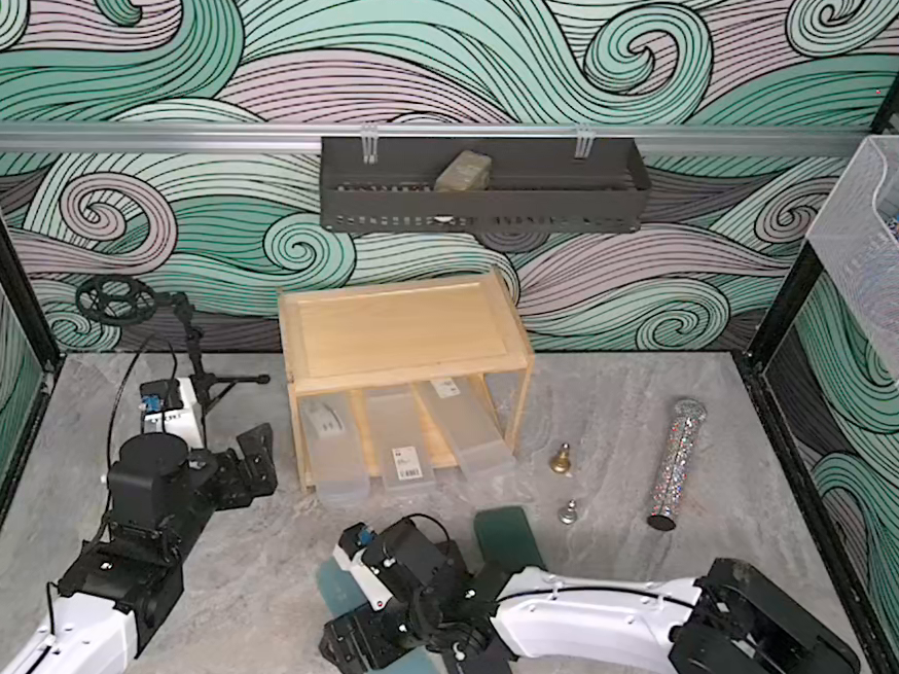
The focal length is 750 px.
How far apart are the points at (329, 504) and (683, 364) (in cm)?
63.6
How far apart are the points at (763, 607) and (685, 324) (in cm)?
83.8
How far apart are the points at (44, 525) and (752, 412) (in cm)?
106.5
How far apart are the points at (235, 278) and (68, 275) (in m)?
0.256
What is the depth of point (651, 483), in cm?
106.3
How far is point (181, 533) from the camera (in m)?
0.665
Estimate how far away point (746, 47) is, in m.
0.901
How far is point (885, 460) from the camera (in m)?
0.988
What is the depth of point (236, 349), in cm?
126.6
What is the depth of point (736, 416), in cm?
115.6
